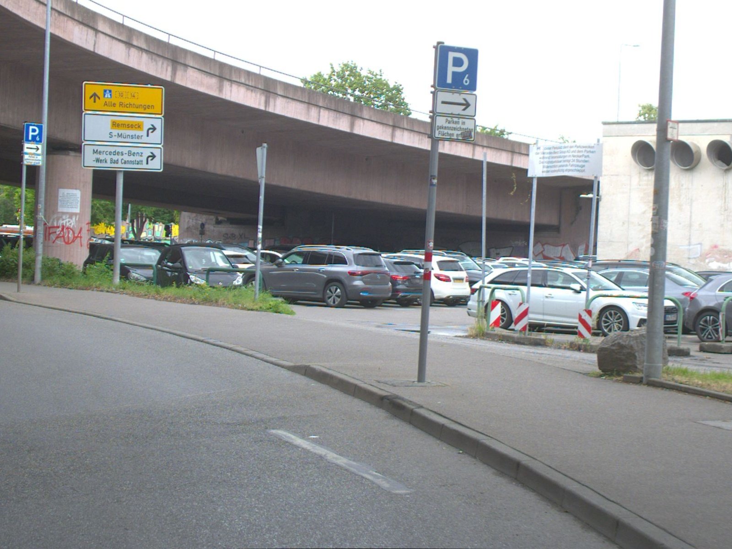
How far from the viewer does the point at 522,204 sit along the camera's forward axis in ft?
262

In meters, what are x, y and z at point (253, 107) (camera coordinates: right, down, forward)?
(-4.11, -6.09, 57.39)

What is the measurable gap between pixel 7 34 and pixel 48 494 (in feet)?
126

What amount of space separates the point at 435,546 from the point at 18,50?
1678 inches

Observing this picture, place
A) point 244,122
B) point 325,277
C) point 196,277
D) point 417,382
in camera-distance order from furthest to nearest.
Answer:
point 244,122, point 325,277, point 196,277, point 417,382

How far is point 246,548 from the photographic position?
799 centimetres

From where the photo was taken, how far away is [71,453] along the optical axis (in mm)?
11444

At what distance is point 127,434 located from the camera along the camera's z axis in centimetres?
1246

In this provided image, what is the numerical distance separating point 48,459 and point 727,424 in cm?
530

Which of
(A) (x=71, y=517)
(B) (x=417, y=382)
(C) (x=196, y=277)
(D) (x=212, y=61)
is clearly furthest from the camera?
(D) (x=212, y=61)

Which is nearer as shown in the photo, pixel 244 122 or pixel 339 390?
pixel 339 390

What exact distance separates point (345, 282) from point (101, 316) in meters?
16.0

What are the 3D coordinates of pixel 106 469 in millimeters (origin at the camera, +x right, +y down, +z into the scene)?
(-1755, 1309, 10584)

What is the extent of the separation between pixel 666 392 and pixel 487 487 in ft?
20.1

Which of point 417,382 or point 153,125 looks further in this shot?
point 153,125

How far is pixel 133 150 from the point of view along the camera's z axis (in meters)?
37.5

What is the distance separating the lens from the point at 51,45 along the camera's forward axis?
4772 centimetres

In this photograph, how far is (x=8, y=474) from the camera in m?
10.4

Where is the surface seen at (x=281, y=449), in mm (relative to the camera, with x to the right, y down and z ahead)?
(-630, 1292, 11665)

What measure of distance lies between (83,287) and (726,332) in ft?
51.8

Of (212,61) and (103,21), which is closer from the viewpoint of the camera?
(103,21)

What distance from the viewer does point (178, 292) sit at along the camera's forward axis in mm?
33680

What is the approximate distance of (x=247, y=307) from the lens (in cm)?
2959
